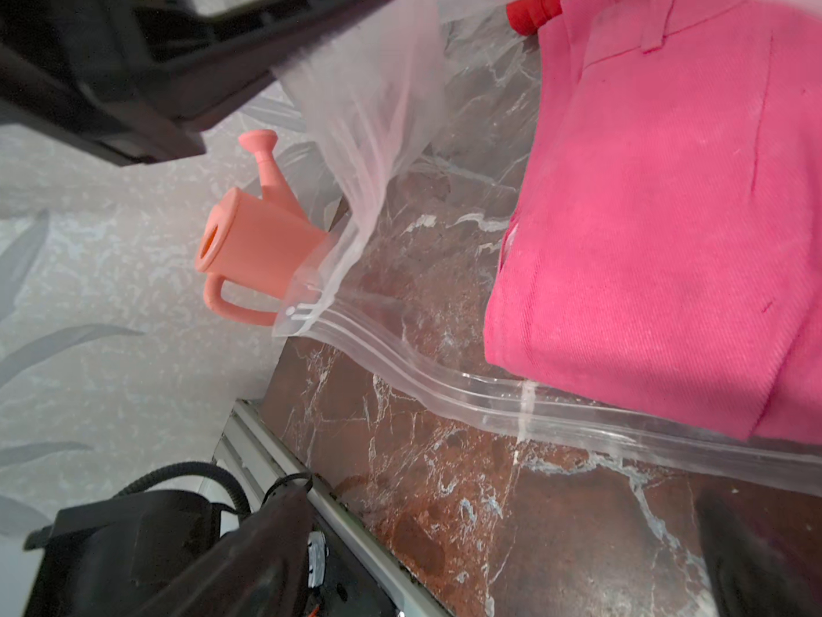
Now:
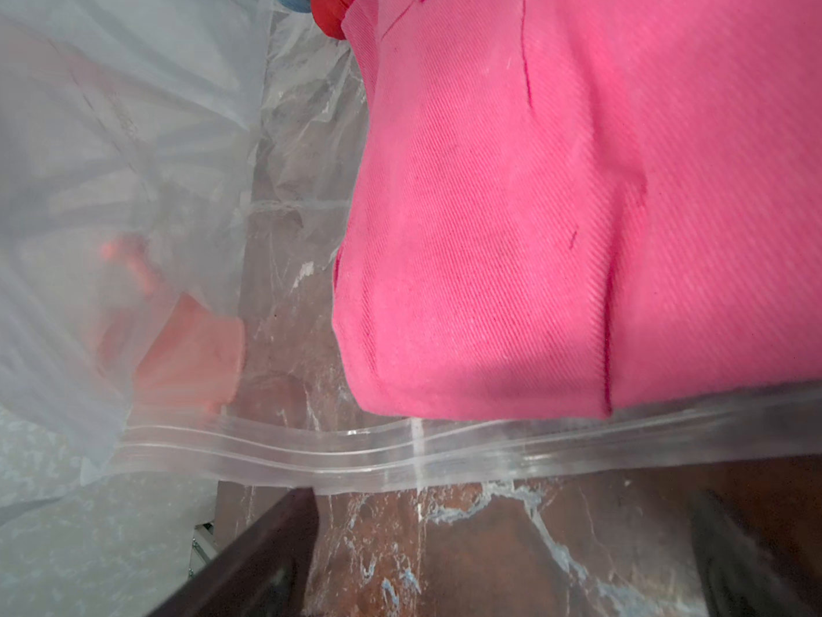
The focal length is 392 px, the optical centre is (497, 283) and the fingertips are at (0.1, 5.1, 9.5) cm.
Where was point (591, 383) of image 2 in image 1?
[750, 413]
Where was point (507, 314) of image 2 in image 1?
[683, 338]
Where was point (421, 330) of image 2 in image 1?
[592, 322]
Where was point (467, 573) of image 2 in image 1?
[556, 515]
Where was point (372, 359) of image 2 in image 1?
[528, 328]
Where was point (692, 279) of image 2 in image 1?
out of view
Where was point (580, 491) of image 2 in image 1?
[687, 485]
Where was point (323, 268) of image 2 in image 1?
[446, 226]
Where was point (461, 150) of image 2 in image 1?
[661, 194]
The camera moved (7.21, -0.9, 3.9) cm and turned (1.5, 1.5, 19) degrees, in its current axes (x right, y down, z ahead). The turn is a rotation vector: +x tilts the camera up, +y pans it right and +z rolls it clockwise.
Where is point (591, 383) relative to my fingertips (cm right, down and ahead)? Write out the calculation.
Same point in image 1: (750, 413)
Lens distortion: small
Corrected for the turn = (750, 413) rotated by (-1.5, -1.5, -19) degrees = (767, 335)
Shift in x = 767 - 591 = 176 px
Pixels from centre = 767 - 497 = 270 px
Depth = (focal length × move right - pixels from centre × move ahead) / shift = (392 × 7.21 - 270 × 3.9) / 176 = (2826.32 - 1053) / 176 = 1773.32 / 176 = 10.1 cm
Right of the camera ≈ 2.4 cm
Down from the camera ≈ 2.4 cm
From the fingertips = (right, down, depth) - fingertips = (2.4, 2.4, 10.1) - (0.1, 5.1, 9.5) = (2.3, -2.7, 0.6) cm
Between the fingers? no
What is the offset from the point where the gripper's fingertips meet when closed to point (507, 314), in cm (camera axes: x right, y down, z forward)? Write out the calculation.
Same point in image 1: (683, 338)
Lens distortion: small
Corrected for the turn = (683, 338) rotated by (-1.5, -1.5, -19) degrees = (680, 286)
Shift in x = 680 - 507 = 173 px
Pixels from centre = 680 - 497 = 183 px
Depth = (focal length × move right - pixels from centre × move ahead) / shift = (392 × 7.21 - 183 × 3.9) / 173 = (2826.32 - 713.7) / 173 = 2112.62 / 173 = 12.2 cm
Right of the camera = (x - centre x) × depth / focal length = (507 - 497) × 12.2 / 392 = 0.3 cm
Down from the camera = (y - centre y) × depth / focal length = (314 - 283) × 12.2 / 392 = 1.0 cm
From the fingertips = (right, down, depth) - fingertips = (0.3, 1.0, 12.2) - (0.1, 5.1, 9.5) = (0.2, -4.1, 2.7) cm
Between the fingers? no
